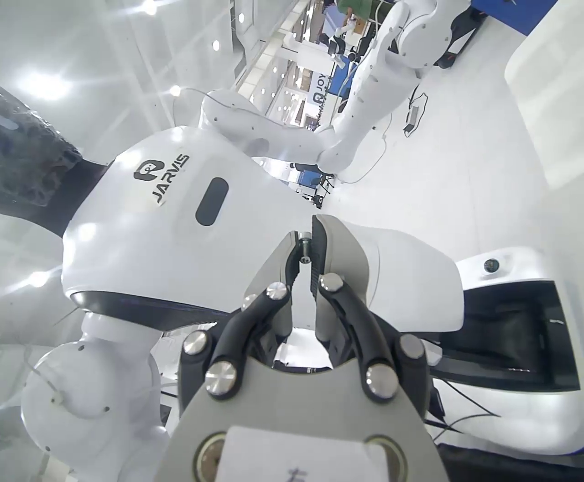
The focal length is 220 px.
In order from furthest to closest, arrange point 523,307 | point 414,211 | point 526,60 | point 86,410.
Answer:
point 414,211 → point 523,307 → point 526,60 → point 86,410

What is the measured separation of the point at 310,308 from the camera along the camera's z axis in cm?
34.1

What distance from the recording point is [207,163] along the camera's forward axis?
279 millimetres

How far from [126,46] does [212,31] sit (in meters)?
1.880

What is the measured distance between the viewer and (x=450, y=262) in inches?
17.10

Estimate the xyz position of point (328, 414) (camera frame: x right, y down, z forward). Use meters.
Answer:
(0.006, 0.045, 0.052)

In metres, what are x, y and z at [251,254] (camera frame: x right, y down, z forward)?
(-0.065, 0.031, 0.286)

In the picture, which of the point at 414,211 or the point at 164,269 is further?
the point at 414,211

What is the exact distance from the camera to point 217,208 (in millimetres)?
274

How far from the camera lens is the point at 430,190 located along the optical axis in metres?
1.803

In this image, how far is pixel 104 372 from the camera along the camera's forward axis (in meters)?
0.220

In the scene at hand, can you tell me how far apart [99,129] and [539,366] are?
190.48 inches

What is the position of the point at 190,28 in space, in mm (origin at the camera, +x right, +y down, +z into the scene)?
(-1979, -3559, 3555)

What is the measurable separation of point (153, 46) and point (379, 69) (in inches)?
177.68

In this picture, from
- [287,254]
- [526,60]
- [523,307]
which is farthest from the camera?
[523,307]

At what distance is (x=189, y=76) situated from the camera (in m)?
4.030

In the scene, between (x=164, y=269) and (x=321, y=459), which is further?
(x=164, y=269)

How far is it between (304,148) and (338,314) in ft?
1.794

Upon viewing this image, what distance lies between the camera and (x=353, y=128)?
1.780 ft

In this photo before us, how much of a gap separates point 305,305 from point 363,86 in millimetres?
442

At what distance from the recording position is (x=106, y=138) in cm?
315.7

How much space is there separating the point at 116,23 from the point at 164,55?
2.955ft

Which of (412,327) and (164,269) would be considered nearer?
(164,269)
